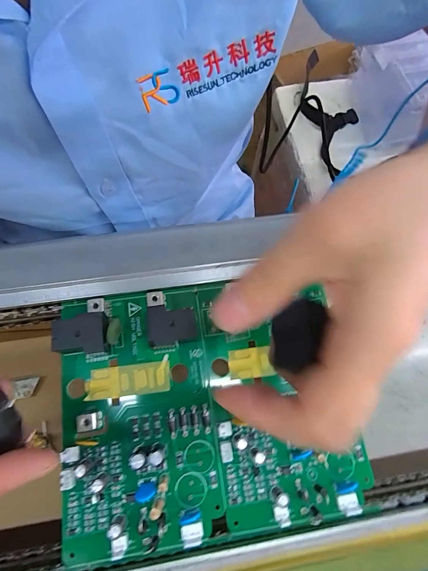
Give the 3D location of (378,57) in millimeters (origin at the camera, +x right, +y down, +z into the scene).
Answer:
(268, -373, 507)

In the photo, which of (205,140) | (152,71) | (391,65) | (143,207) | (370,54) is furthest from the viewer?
(370,54)

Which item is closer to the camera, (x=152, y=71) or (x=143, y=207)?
(x=152, y=71)

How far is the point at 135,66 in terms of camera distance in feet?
0.580

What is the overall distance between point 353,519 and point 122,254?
23.1cm

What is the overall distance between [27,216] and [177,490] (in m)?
0.210

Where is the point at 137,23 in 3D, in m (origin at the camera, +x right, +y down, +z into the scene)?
(-0.041, -0.140, 0.166)

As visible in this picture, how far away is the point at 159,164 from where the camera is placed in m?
0.211

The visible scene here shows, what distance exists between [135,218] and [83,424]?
15.8 cm

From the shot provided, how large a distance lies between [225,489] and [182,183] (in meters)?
0.213

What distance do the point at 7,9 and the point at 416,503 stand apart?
0.345 m

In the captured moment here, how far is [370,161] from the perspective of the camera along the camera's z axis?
595 millimetres

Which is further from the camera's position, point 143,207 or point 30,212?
point 143,207

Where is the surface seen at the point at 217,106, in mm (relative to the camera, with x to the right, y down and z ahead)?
(2, -112, 192)

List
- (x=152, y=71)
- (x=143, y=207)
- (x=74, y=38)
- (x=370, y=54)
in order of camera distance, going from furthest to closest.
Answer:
(x=370, y=54) → (x=143, y=207) → (x=152, y=71) → (x=74, y=38)

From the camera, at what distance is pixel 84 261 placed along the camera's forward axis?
0.214 metres

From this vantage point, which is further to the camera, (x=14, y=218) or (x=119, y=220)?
(x=119, y=220)

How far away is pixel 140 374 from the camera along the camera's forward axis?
0.655 feet

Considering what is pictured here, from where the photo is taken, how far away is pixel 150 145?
0.201 m

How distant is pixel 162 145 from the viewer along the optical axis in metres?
0.202

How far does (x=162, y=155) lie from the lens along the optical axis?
206mm

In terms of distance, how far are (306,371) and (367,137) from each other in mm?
623

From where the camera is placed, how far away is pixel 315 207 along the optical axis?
0.106 meters
